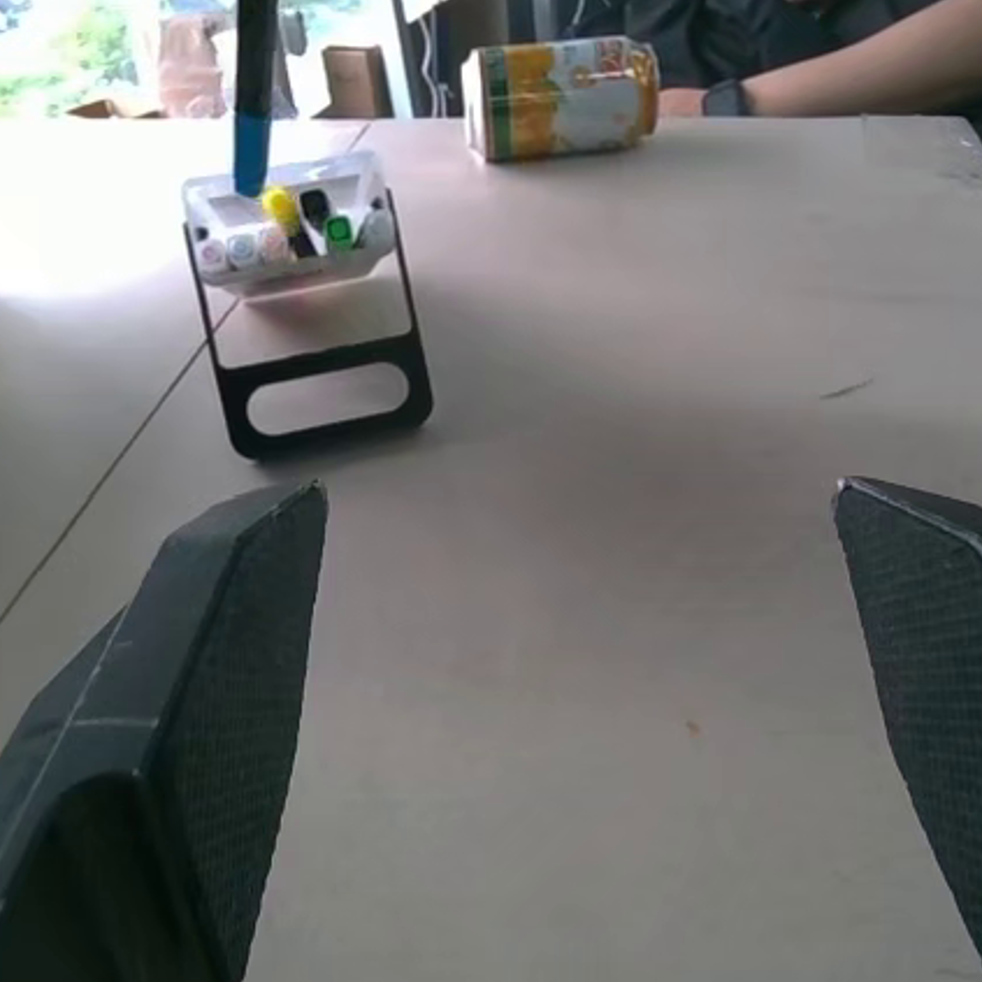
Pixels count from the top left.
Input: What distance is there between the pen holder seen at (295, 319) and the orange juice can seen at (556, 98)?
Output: 20.0 cm
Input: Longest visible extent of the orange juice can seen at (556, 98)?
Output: 10.8 cm
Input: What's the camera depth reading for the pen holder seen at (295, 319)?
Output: 42.3 cm
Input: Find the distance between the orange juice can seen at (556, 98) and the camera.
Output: 50.2 cm
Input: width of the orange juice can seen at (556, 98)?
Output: 6.0 cm
